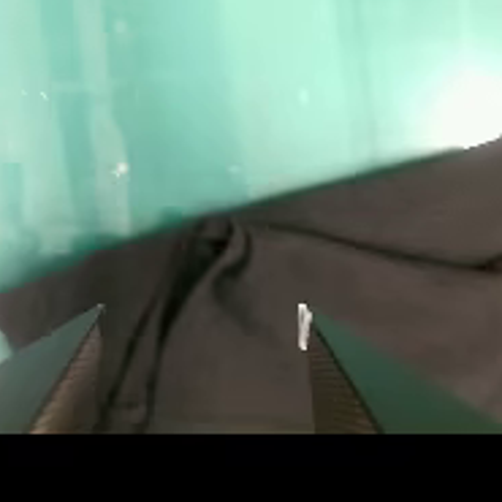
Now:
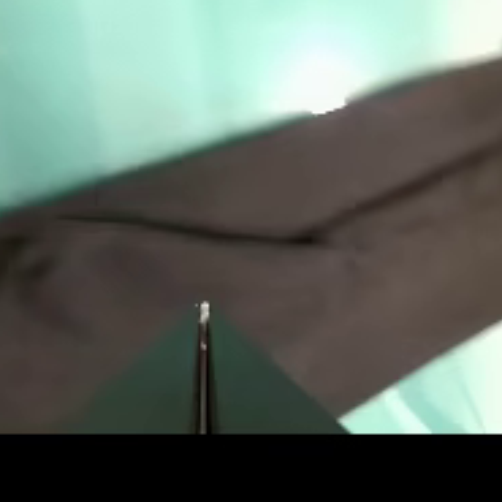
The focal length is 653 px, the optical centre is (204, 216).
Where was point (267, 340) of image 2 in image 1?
[462, 365]
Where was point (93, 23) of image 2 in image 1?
[310, 54]
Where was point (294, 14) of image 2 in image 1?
[500, 44]
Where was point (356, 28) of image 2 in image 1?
out of view
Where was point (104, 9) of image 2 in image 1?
[320, 42]
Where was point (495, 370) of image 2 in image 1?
out of view
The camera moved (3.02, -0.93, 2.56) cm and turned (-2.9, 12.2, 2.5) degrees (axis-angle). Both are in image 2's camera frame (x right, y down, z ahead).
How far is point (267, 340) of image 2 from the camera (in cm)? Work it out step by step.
Same point in image 1: (462, 365)
Lens distortion: small
Without the rotation = (462, 365) rotated by (2.9, -12.2, -2.5) degrees = (315, 315)
Disparity in x = 315 − 267 = 48 px
Pixels from centre = 315 − 204 = 111 px
Depth = (focal length × move right − pixels from centre × move ahead) / disparity = (653 × 3.02 − 111 × 2.56) / 48 = (1972.06 − 284.16) / 48 = 1687.9 / 48 = 35.2 cm
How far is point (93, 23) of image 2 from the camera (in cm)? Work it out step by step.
Same point in image 1: (310, 54)
Lens distortion: small
Without the rotation = (310, 54) rotated by (2.9, -12.2, -2.5) degrees = (163, 19)
Disparity in x = 163 − 93 = 70 px
Pixels from centre = 163 − 204 = -41 px
Depth = (focal length × move right − pixels from centre × move ahead) / disparity = (653 × 3.02 − (-41) × 2.56) / 70 = (1972.06 − (-104.96)) / 70 = 2077.02 / 70 = 29.7 cm
